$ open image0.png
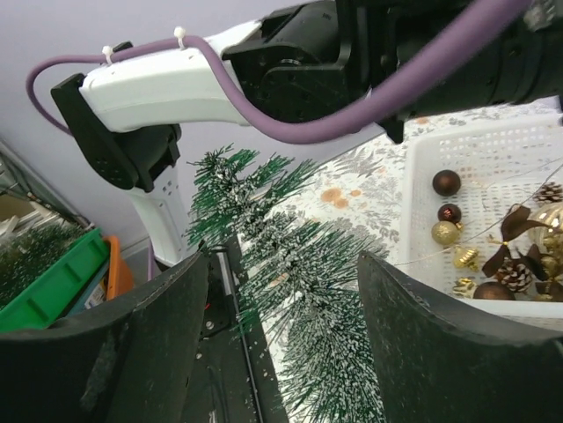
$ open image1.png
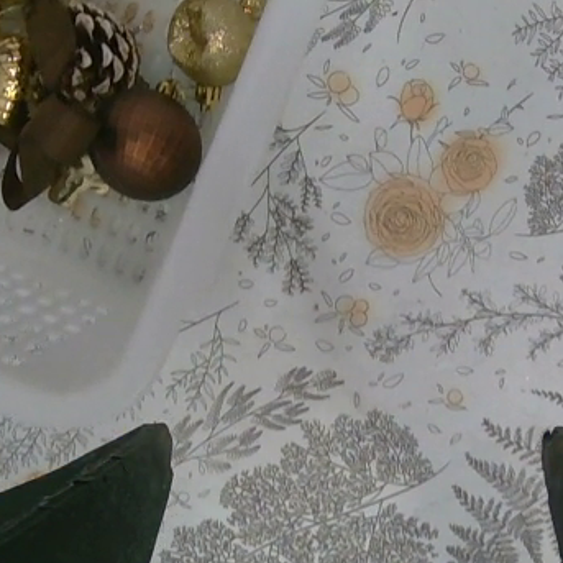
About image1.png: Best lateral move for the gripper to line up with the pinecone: left.
